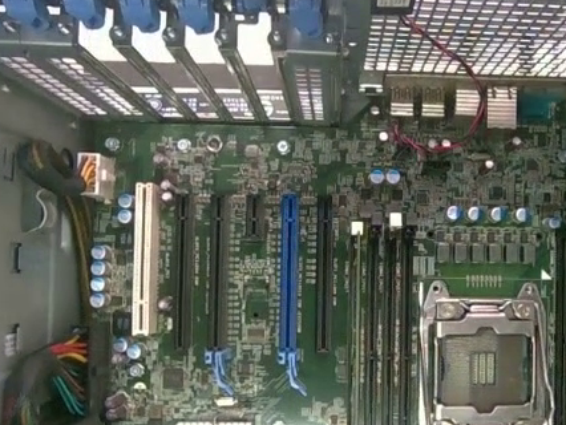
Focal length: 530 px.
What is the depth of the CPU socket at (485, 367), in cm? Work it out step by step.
True span: about 7.6 cm
Edges: (421, 367), (546, 367)
Apparent span = 546 - 421 = 125 px
Distance from the camera = focal length * true span / apparent span = 530 * 7.6 / 125 = 32.2 cm
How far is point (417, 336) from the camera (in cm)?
31.1
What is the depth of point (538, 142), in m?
0.32
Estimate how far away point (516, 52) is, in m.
0.25
